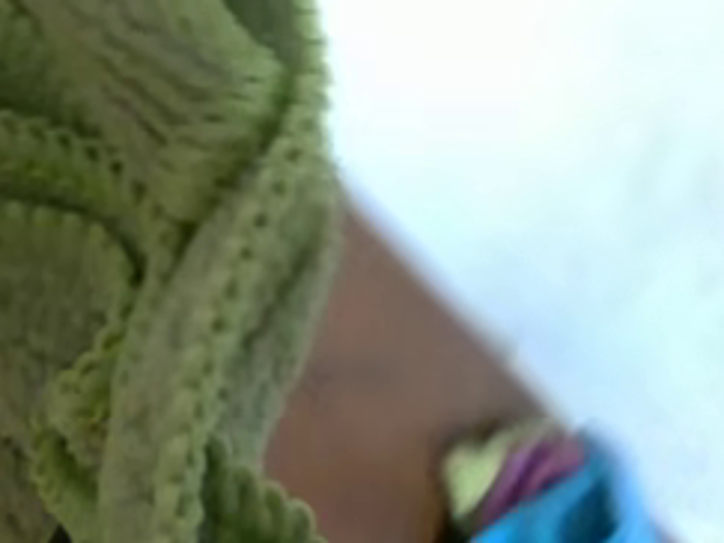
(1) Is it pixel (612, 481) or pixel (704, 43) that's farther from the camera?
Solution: Pixel (612, 481).
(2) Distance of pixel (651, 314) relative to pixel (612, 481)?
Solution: 119 mm.
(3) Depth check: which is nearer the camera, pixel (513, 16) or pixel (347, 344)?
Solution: Pixel (513, 16).
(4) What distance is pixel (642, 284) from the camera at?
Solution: 639 mm.
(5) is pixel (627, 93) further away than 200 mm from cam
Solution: Yes.
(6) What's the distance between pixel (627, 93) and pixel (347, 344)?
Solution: 182 mm.
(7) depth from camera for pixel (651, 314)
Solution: 672 mm.
